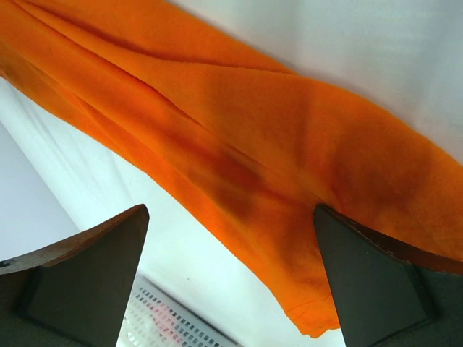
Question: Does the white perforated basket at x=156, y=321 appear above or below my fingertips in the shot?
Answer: In the shot, the white perforated basket at x=156, y=321 is below the fingertips.

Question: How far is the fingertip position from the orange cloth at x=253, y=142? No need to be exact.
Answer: Distance is 4 centimeters.

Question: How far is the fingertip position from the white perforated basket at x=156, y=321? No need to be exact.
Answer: Distance is 41 centimeters.

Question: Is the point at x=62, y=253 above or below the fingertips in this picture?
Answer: In the picture, the point at x=62, y=253 is below the fingertips.

